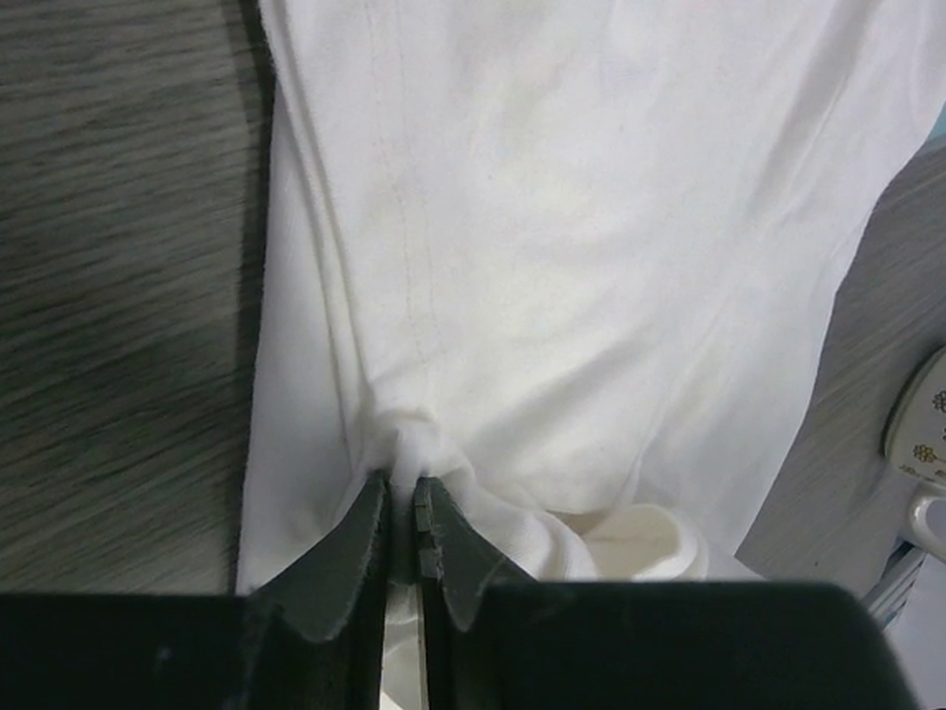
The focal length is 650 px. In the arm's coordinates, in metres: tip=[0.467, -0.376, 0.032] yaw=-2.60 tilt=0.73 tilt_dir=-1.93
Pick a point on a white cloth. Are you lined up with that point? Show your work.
White cloth: at (567, 222)
Spot straight below the gripper: (392, 470)
Error right in the image ≈ 0.048 m
Error up in the image ≈ 0.053 m
Image right, in the arm's axes = (cos(yaw), sin(yaw)) = (cos(-2.60), sin(-2.60)) = (-0.857, -0.516)
Image up, in the arm's axes = (-sin(yaw), cos(yaw)) = (0.516, -0.857)
Move = error right × image right + error up × image up = 0.048 × (-0.857, -0.516) + 0.053 × (0.516, -0.857) = (-0.014, -0.070) m
New position = tip + move = (0.467, -0.376) + (-0.014, -0.070) = (0.453, -0.446) m
Length of the move = √((-0.014)² + (-0.070)²) = 0.071 m
Lined up (within 0.02 m)? 0.071 ≥ 0.02, so no
